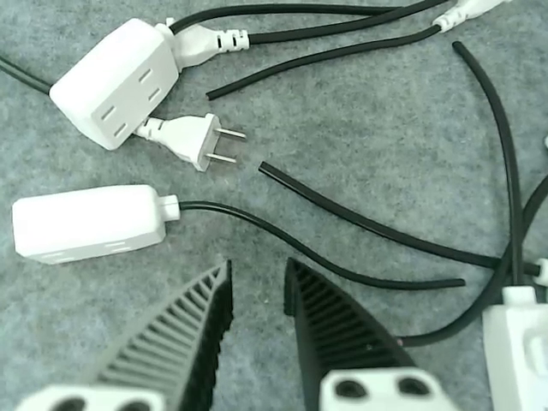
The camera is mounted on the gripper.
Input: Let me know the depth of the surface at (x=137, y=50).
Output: About 6.2in
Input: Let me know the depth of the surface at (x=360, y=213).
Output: About 7.1in
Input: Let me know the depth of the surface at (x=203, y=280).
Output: About 4.6in
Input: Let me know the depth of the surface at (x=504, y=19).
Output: About 8.6in
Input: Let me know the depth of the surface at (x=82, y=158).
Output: About 7.0in
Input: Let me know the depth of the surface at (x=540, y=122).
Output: About 7.9in
